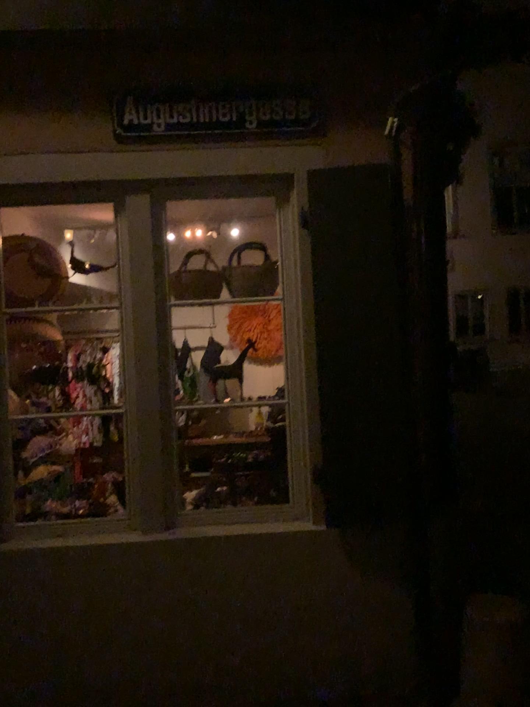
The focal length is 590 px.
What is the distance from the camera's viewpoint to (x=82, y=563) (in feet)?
8.21

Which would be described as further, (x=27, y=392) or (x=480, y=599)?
(x=27, y=392)

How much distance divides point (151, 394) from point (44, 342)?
2.48ft

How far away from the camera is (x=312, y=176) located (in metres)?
2.57

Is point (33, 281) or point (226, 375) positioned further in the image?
point (33, 281)

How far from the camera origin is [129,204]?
257cm

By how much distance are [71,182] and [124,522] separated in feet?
4.91

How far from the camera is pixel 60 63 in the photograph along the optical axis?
250 centimetres

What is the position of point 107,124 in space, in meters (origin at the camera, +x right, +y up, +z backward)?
(-0.68, 0.96, -2.55)

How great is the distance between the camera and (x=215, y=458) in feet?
8.88

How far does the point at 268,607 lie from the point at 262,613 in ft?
0.11

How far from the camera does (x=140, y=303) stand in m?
2.57

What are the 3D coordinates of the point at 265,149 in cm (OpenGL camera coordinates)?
(1, 86, -258)

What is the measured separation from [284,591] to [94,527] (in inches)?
34.2

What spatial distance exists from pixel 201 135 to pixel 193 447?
138 cm

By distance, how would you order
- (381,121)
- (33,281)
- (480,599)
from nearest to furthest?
1. (480,599)
2. (381,121)
3. (33,281)

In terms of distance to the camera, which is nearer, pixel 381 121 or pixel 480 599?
pixel 480 599

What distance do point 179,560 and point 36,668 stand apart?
74 cm

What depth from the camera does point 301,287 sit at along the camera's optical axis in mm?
2586

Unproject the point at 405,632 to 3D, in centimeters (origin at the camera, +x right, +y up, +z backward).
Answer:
(61, -123, -254)

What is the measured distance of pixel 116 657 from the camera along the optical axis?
97.9 inches

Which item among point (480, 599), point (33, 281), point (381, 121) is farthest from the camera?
point (33, 281)

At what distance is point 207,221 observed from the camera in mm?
4191
